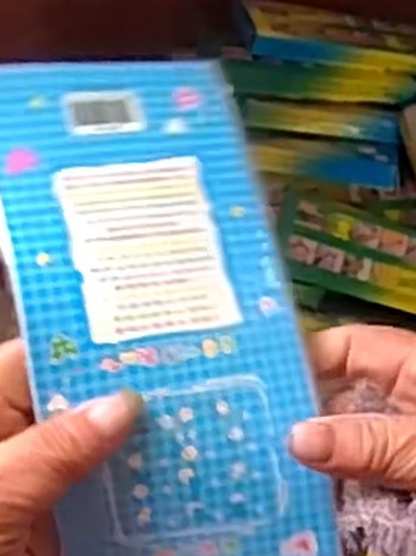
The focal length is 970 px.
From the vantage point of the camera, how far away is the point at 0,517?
0.275 m

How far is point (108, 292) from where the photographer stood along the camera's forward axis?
1.051 feet

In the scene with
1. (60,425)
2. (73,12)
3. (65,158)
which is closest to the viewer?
(60,425)

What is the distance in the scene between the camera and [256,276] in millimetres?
344

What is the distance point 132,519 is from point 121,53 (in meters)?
0.623

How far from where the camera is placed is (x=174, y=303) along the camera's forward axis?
0.328 metres

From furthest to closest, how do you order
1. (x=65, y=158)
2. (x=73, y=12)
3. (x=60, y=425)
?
(x=73, y=12) → (x=65, y=158) → (x=60, y=425)

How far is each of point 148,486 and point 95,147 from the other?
0.120 metres

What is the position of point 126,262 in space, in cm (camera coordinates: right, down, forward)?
(-2.8, -0.5, 32.9)

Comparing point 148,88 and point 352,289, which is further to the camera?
point 352,289

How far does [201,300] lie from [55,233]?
54 mm

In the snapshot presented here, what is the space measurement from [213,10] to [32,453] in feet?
2.050

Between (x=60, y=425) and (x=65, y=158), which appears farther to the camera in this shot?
(x=65, y=158)

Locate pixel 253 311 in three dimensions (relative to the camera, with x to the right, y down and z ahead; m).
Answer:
(0.016, 0.012, 0.337)

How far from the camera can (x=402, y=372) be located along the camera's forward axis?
13.27 inches

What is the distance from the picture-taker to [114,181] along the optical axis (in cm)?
34.2

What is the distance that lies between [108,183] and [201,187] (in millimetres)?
33

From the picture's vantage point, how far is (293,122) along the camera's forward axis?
842mm

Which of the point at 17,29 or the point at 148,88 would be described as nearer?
the point at 148,88

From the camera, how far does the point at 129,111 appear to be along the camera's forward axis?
356 millimetres

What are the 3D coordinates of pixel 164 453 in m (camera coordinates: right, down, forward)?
(-0.015, 0.058, 0.318)

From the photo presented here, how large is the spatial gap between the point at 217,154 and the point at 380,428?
0.118 meters

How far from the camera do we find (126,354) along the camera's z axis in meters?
0.317
